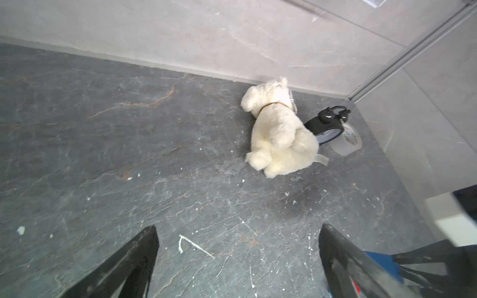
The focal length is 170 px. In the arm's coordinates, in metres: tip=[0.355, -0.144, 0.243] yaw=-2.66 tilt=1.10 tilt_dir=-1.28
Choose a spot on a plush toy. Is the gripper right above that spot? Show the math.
Plush toy: at (285, 146)
Going straight down, the gripper lands at: (189, 253)
Offset right in the image ≈ 0.140 m
Offset up in the image ≈ 0.159 m
Image right, in the arm's axes = (cos(yaw), sin(yaw)) = (cos(-2.66), sin(-2.66)) = (-0.886, -0.463)
Image up, in the arm's axes = (-sin(yaw), cos(yaw)) = (0.463, -0.886)
Move = offset right * image right + offset up * image up = 0.140 * (-0.886, -0.463) + 0.159 * (0.463, -0.886) = (-0.050, -0.206) m
Goal = tip + move = (0.355, -0.144) + (-0.050, -0.206) = (0.305, -0.350) m
Distance to move = sqrt((-0.050)^2 + (-0.206)^2) = 0.212 m
Lined up (within 0.02 m)? 0.212 >= 0.02, so no
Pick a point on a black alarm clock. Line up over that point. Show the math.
Black alarm clock: at (325, 125)
Going straight down, the gripper lands at: (189, 253)
Offset right in the image ≈ 0.286 m
Offset up in the image ≈ 0.258 m
Image right, in the arm's axes = (cos(yaw), sin(yaw)) = (cos(-2.66), sin(-2.66)) = (-0.886, -0.463)
Image up, in the arm's axes = (-sin(yaw), cos(yaw)) = (0.463, -0.886)
Move = offset right * image right + offset up * image up = 0.286 * (-0.886, -0.463) + 0.258 * (0.463, -0.886) = (-0.134, -0.361) m
Goal = tip + move = (0.355, -0.144) + (-0.134, -0.361) = (0.221, -0.505) m
Distance to move = sqrt((-0.134)^2 + (-0.361)^2) = 0.385 m
Lined up already (within 0.02 m)? 0.385 >= 0.02, so no
